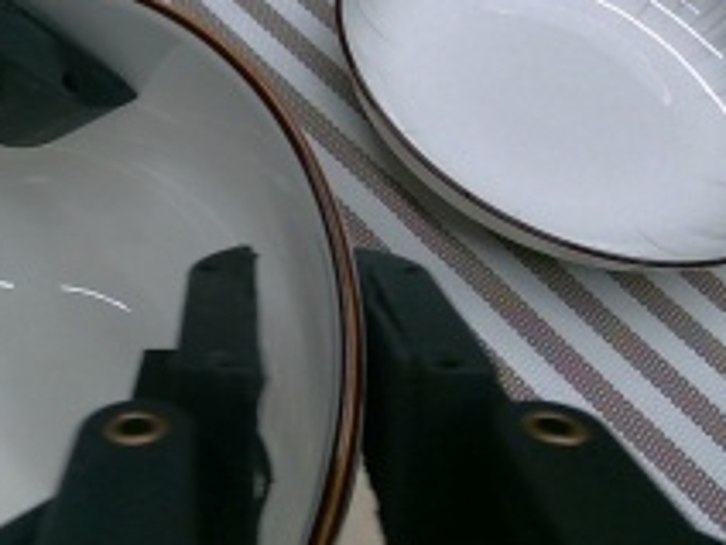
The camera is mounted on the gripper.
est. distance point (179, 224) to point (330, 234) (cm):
3.9
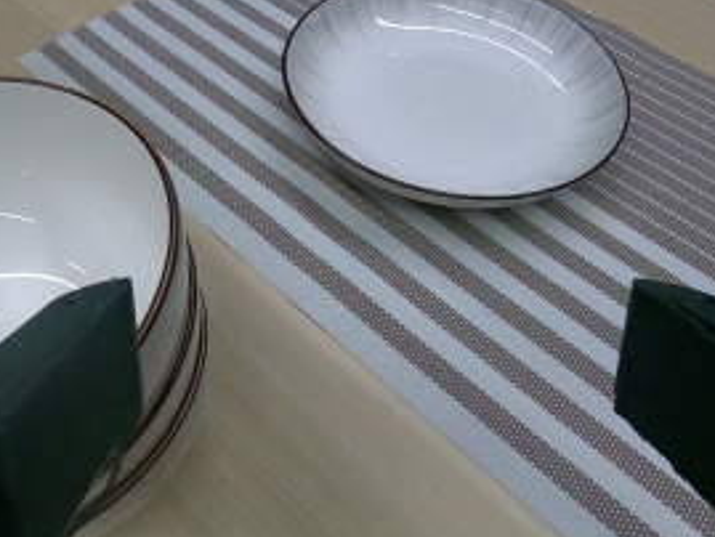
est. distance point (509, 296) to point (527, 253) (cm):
2.8
